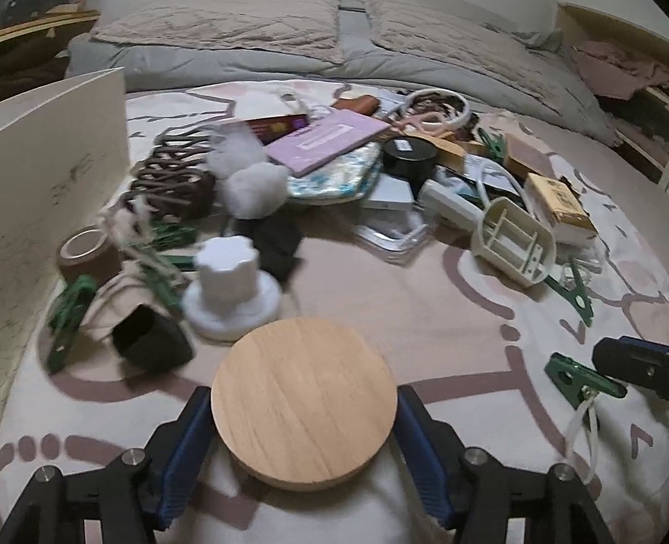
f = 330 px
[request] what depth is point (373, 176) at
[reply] 23.0 centimetres, roughly.
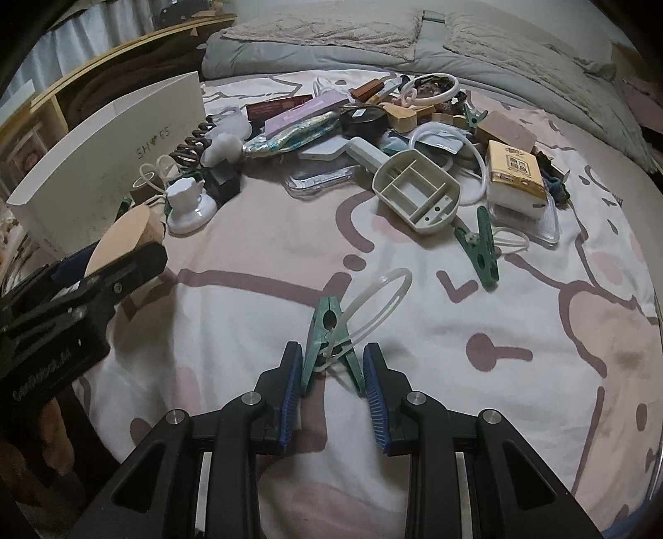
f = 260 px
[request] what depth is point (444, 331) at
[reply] 12.8 centimetres, roughly.
